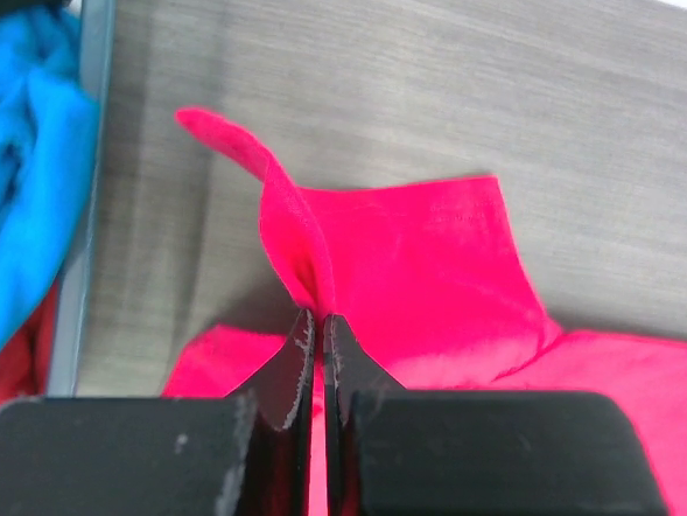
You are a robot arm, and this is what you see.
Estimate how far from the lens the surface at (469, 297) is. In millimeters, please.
The range from the camera to the surface at (469, 297) is 253 millimetres.
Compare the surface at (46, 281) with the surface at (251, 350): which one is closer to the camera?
From the camera's viewpoint, the closer of the surface at (46, 281) and the surface at (251, 350) is the surface at (46, 281).
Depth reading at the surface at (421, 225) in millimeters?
The range from the camera to the surface at (421, 225) is 253 millimetres.
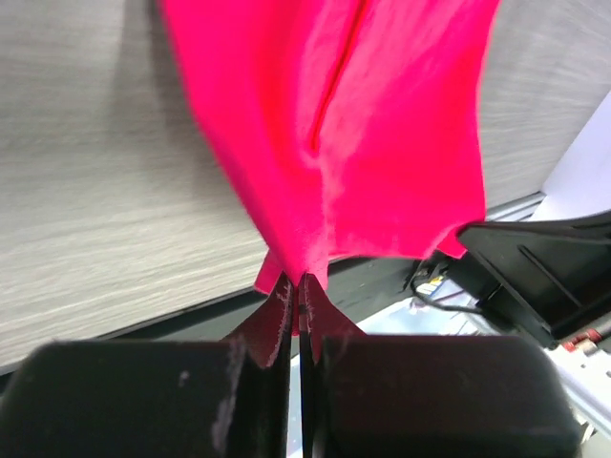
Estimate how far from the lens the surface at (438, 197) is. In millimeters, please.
The range from the camera to the surface at (438, 197) is 241 millimetres.
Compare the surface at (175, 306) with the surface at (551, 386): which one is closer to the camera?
From the camera's viewpoint, the closer of the surface at (175, 306) and the surface at (551, 386) is the surface at (551, 386).
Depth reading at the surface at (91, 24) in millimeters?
The range from the camera to the surface at (91, 24) is 119 millimetres.
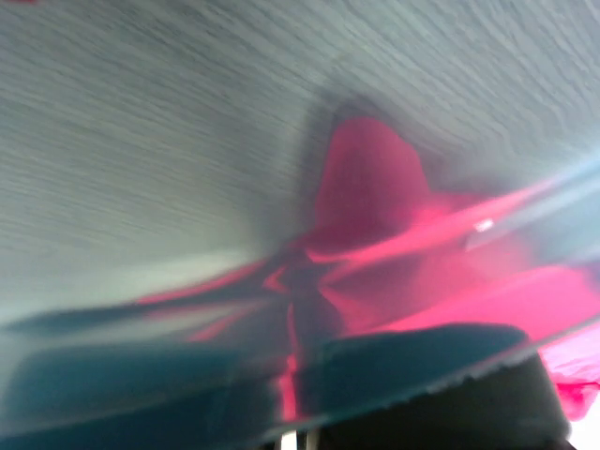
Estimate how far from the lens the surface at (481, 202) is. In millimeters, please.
The range from the camera to the surface at (481, 202) is 150 millimetres.
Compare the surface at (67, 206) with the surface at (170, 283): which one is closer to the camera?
From the camera's viewpoint, the closer of the surface at (67, 206) and the surface at (170, 283) is the surface at (67, 206).
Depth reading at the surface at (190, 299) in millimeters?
The range from the camera to the surface at (190, 299) is 152 millimetres.
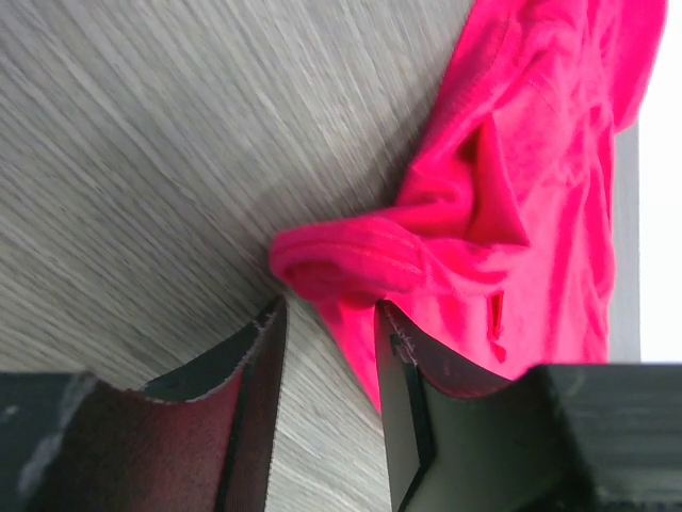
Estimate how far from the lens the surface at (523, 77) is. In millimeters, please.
The range from the camera to the surface at (523, 77) is 188 millimetres.
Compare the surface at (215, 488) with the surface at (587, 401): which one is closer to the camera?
From the camera's viewpoint, the closer of the surface at (215, 488) and the surface at (587, 401) is the surface at (587, 401).
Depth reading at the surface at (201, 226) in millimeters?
The range from the camera to the surface at (201, 226) is 125 millimetres.
